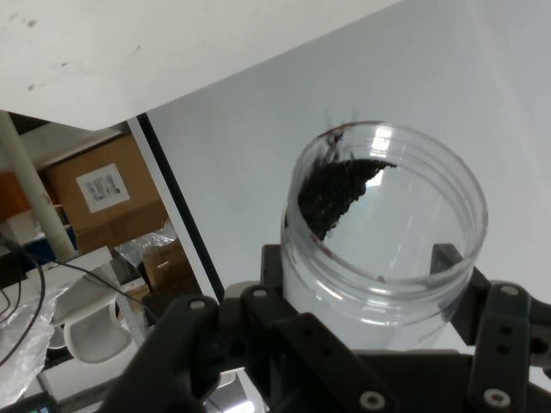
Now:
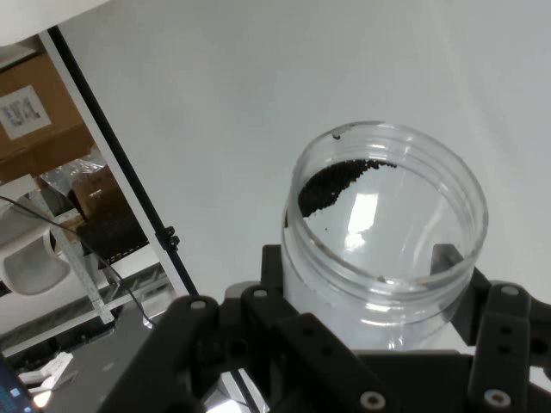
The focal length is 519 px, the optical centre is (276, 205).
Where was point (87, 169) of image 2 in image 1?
[158, 242]
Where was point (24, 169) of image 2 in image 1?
[101, 241]
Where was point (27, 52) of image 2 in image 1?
[115, 133]
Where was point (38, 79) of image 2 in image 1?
[122, 158]
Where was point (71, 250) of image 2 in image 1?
[133, 319]
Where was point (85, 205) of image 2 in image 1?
[152, 276]
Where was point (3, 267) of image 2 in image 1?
[69, 333]
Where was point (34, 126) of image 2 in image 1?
[114, 201]
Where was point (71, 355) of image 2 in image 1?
out of view
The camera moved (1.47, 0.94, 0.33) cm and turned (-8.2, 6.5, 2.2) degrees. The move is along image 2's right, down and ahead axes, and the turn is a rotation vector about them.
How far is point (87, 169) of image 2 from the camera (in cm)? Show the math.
In image 1: (158, 242)
Lens distortion: small
Corrected for the turn = (158, 242) rotated by (8.2, -6.5, -2.2) degrees = (94, 173)
Disparity in x = 94 - 87 = 7 px, too small to triangulate
Estimated depth ~ 133.2 cm
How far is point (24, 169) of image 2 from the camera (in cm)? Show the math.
In image 1: (101, 241)
Lens distortion: small
Corrected for the turn = (101, 241) rotated by (8.2, -6.5, -2.2) degrees = (33, 175)
Disparity in x = 33 - 24 = 9 px, too small to triangulate
Estimated depth ~ 120.1 cm
